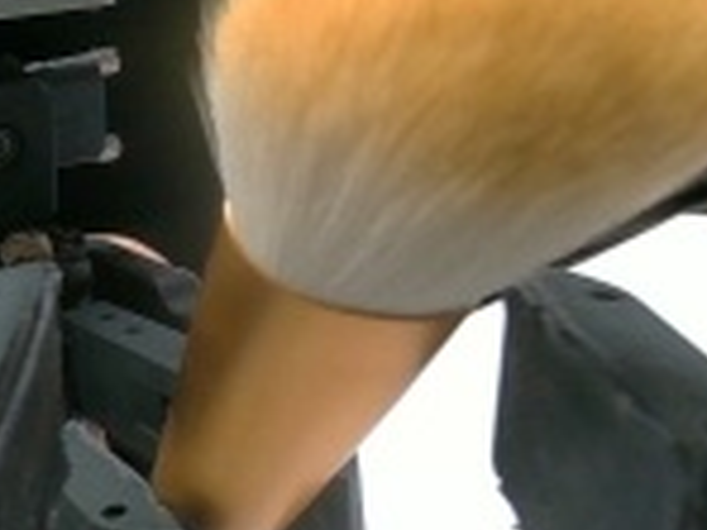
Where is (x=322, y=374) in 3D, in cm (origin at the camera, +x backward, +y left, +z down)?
(-8.3, 0.3, 0.9)

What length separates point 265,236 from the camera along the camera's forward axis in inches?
2.91

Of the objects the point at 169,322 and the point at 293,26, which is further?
the point at 169,322

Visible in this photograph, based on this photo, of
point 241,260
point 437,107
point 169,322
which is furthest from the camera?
point 169,322

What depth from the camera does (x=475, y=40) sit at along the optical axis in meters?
0.055

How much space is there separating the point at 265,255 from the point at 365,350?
0.036 ft

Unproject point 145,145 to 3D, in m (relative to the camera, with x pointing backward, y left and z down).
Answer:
(-1.202, 0.246, -0.140)

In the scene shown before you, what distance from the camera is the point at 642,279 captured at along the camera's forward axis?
0.573m

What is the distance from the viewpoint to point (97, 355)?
0.179 m

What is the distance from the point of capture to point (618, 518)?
80mm

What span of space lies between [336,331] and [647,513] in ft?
0.082

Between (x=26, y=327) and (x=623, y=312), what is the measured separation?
5.1 centimetres

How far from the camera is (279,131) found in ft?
0.209

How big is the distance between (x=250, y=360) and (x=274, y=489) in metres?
0.019

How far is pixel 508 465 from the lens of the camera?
9.8 centimetres

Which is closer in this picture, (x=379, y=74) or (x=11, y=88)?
(x=379, y=74)

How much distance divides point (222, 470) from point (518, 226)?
0.152ft

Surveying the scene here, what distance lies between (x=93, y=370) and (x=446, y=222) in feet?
0.429

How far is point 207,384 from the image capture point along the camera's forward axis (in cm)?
9.3

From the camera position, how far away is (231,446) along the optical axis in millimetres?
95

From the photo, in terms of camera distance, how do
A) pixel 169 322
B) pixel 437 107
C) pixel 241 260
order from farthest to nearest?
pixel 169 322
pixel 241 260
pixel 437 107

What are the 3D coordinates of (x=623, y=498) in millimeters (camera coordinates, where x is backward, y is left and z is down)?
(-79, -19, 17)
